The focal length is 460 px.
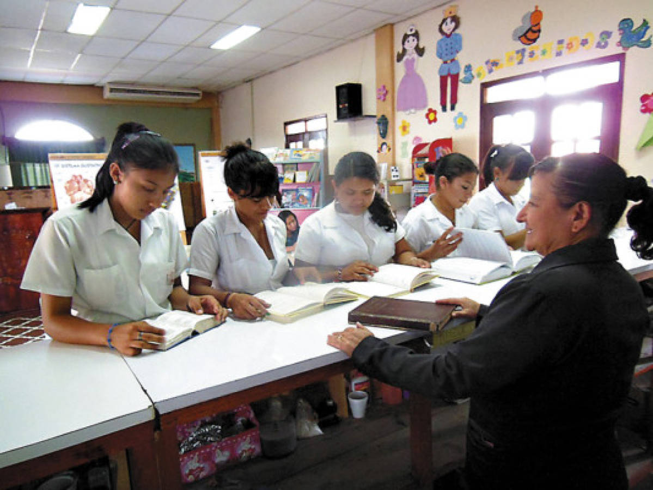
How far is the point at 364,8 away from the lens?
16.1ft

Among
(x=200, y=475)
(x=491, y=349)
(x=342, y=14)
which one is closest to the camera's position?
(x=491, y=349)

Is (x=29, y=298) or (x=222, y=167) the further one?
(x=29, y=298)

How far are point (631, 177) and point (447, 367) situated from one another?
23.9 inches

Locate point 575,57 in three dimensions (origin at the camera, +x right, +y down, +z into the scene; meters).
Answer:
(2.04, -1.53, 3.76)

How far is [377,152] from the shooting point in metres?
5.78

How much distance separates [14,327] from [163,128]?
19.6ft

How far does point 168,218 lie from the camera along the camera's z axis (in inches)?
67.4

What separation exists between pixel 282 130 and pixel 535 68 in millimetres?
4603

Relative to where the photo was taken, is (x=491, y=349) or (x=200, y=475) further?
(x=200, y=475)

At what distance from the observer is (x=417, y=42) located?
5.11 meters

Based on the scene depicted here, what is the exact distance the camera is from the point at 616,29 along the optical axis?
3469 millimetres

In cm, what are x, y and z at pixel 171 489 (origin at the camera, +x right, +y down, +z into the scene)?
(-37, 59, 111)

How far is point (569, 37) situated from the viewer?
12.4 feet

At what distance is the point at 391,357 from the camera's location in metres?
1.16

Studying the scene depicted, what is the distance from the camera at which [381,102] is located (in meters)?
5.63

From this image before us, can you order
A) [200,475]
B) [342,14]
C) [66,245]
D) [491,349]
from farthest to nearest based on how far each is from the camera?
[342,14] → [200,475] → [66,245] → [491,349]

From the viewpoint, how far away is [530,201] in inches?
43.8

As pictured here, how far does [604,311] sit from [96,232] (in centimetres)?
140

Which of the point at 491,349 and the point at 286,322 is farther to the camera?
the point at 286,322

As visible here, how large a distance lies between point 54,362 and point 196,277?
65cm

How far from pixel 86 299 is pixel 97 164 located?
13.9ft

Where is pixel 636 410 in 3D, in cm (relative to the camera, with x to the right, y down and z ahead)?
(158, 85, 234)
